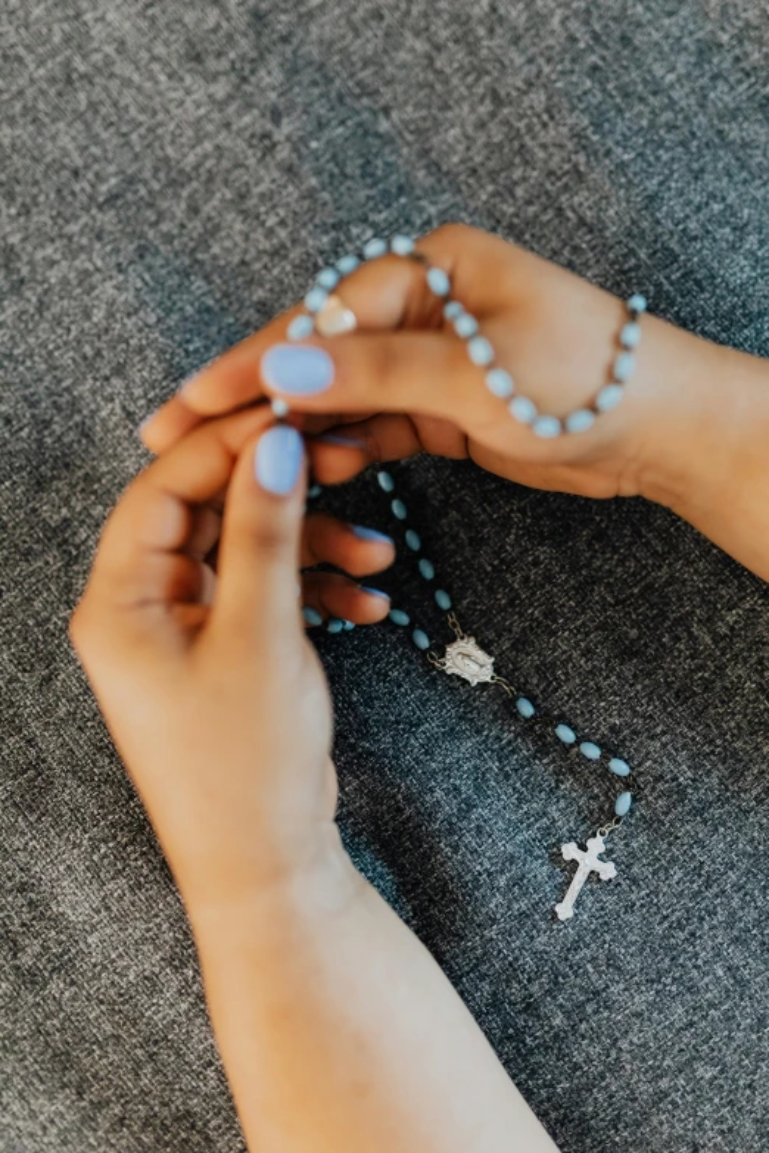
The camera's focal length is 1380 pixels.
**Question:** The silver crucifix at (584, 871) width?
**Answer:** 2 centimeters wide.

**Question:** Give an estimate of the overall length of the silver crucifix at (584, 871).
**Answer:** My estimate is 3 centimeters.

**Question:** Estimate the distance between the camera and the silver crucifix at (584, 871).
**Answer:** It's roughly 48 centimeters from the lens.

